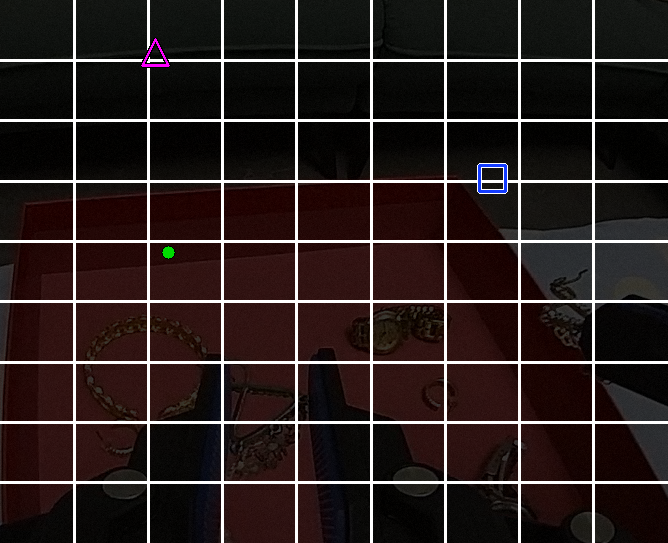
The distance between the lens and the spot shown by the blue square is 45.0 inches.
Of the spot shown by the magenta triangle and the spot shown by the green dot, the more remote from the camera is the spot shown by the magenta triangle.
